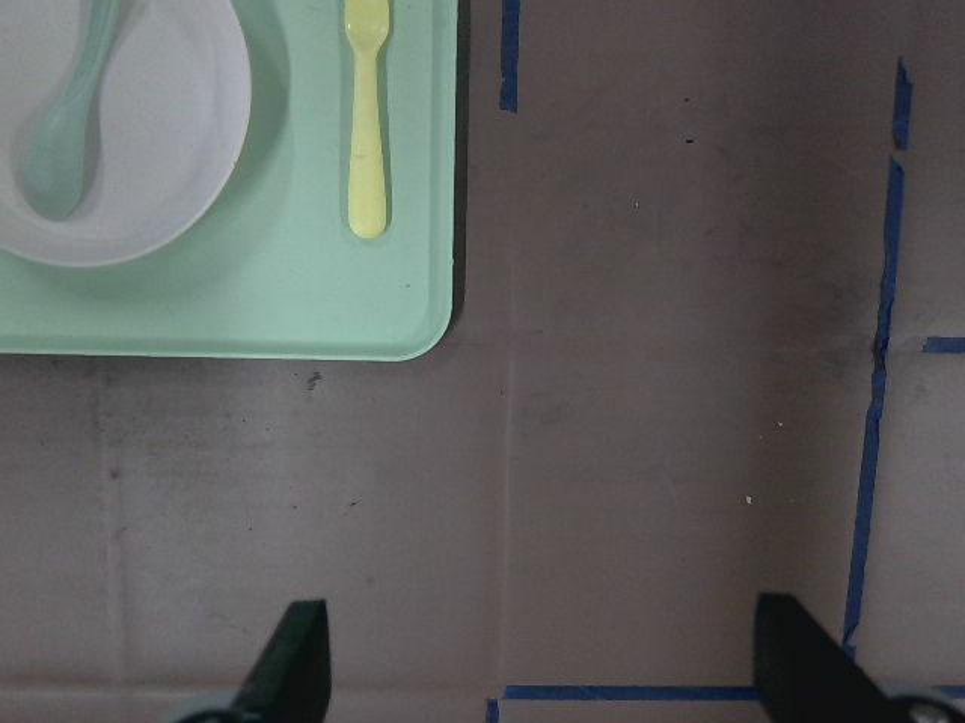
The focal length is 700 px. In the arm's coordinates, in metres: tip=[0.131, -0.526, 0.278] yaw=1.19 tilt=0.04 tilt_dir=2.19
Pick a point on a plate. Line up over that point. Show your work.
Plate: pixel (166, 151)
Going straight down, the gripper lands at: (496, 420)
Error right in the image ≈ -0.189 m
Error up in the image ≈ 0.167 m
Image right, in the arm's axes = (cos(yaw), sin(yaw)) = (cos(1.19), sin(1.19)) = (0.372, 0.928)
Image up, in the arm's axes = (-sin(yaw), cos(yaw)) = (-0.928, 0.372)
Move = error right · image right + error up · image up = -0.189 · (0.372, 0.928) + 0.167 · (-0.928, 0.372) = (-0.225, -0.113) m
New position = tip + move = (0.131, -0.526) + (-0.225, -0.113) = (-0.094, -0.639) m
Distance to move = √((-0.225)² + (-0.113)²) = 0.252 m
Lined up to begin with (within 0.02 m)? 0.252 ≥ 0.02, so no
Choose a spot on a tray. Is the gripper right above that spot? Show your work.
Tray: pixel (302, 311)
Going straight down, the gripper lands at: (496, 420)
Error right in the image ≈ -0.116 m
Error up in the image ≈ 0.072 m
Image right, in the arm's axes = (cos(yaw), sin(yaw)) = (cos(1.19), sin(1.19)) = (0.372, 0.928)
Image up, in the arm's axes = (-sin(yaw), cos(yaw)) = (-0.928, 0.372)
Move = error right · image right + error up · image up = -0.116 · (0.372, 0.928) + 0.072 · (-0.928, 0.372) = (-0.110, -0.081) m
New position = tip + move = (0.131, -0.526) + (-0.110, -0.081) = (0.021, -0.607) m
Distance to move = √((-0.110)² + (-0.081)²) = 0.137 m
Lined up (within 0.02 m)? 0.137 ≥ 0.02, so no
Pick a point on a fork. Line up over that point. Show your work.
Fork: pixel (365, 130)
Going straight down, the gripper lands at: (496, 420)
Error right in the image ≈ -0.072 m
Error up in the image ≈ 0.176 m
Image right, in the arm's axes = (cos(yaw), sin(yaw)) = (cos(1.19), sin(1.19)) = (0.372, 0.928)
Image up, in the arm's axes = (-sin(yaw), cos(yaw)) = (-0.928, 0.372)
Move = error right · image right + error up · image up = -0.072 · (0.372, 0.928) + 0.176 · (-0.928, 0.372) = (-0.190, -0.001) m
New position = tip + move = (0.131, -0.526) + (-0.190, -0.001) = (-0.059, -0.527) m
Distance to move = √((-0.190)² + (-0.001)²) = 0.190 m
Lined up to begin with (within 0.02 m)? 0.190 ≥ 0.02, so no
